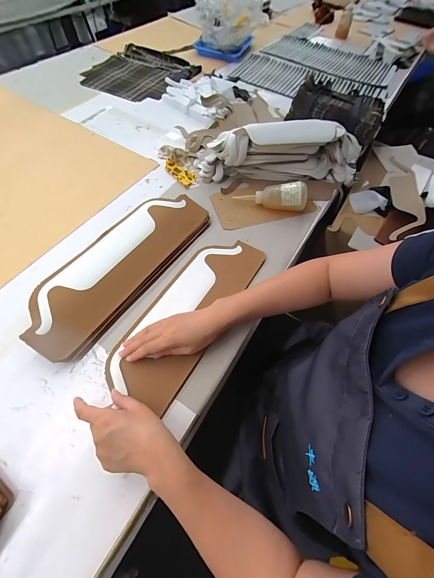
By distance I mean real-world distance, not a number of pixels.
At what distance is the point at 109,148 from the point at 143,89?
385mm

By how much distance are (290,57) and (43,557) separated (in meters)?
1.741

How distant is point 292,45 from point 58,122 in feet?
4.063

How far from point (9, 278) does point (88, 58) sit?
99.2 centimetres

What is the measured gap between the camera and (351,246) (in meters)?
0.601

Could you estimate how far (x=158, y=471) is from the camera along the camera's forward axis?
300 mm

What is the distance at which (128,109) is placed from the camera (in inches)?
31.27

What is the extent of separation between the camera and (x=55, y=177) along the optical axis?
628 millimetres

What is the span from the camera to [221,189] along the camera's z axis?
622 millimetres

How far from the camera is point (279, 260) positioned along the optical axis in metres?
0.542

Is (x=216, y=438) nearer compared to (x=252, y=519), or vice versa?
(x=252, y=519)

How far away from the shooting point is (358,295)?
379 mm

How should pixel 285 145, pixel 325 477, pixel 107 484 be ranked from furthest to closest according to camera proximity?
pixel 285 145, pixel 107 484, pixel 325 477

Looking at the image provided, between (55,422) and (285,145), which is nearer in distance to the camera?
(55,422)

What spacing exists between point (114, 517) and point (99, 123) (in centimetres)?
93.9

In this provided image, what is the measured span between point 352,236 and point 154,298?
1.626ft

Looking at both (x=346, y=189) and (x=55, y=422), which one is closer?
(x=55, y=422)

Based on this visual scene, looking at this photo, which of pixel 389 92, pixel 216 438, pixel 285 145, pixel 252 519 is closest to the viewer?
pixel 252 519

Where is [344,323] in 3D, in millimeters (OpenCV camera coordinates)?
(160, 42, 311)

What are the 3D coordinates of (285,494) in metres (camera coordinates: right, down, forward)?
(0.107, 0.318, 0.399)

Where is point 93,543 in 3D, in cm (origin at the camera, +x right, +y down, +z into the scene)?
(-15.5, 31.7, 32.5)

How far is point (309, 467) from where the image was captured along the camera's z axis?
10.36 inches

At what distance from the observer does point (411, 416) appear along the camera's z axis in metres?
0.204
